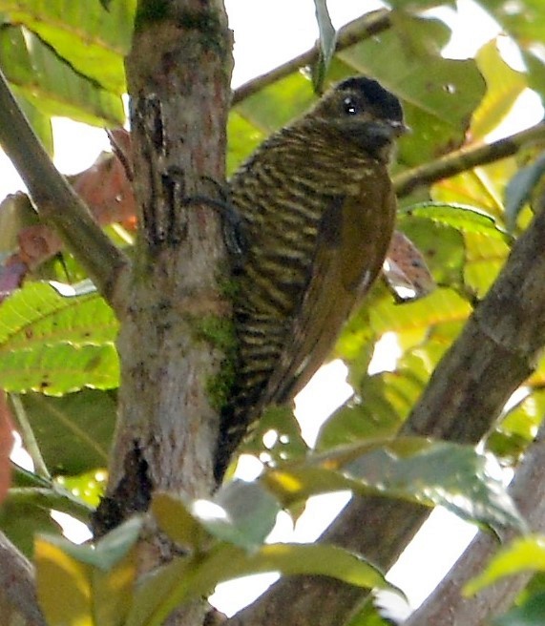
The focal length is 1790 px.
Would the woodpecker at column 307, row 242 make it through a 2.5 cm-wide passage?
no

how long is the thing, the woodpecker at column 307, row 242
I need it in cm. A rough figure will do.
Maybe 15 cm.

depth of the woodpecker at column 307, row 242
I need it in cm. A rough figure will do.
Roughly 65 cm.

